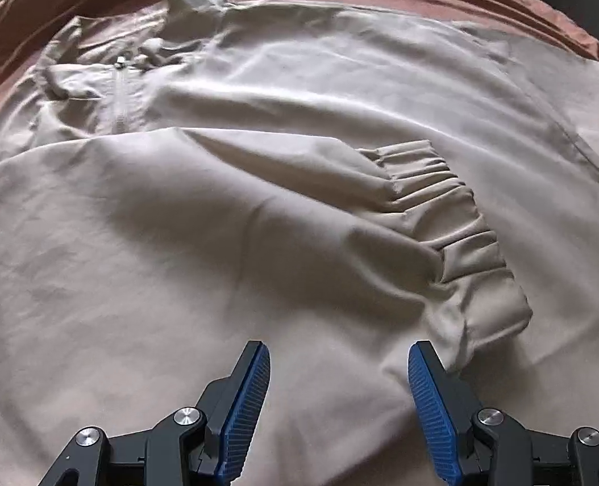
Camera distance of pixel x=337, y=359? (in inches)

5.2 in or so.

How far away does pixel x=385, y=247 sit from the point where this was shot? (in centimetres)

13.4 cm or so.

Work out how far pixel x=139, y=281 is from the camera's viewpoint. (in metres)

It's roughly 0.155 m from the lens.

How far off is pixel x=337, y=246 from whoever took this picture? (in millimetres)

138 mm from the camera.

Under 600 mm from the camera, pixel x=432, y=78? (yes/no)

Yes

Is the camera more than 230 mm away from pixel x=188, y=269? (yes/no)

No

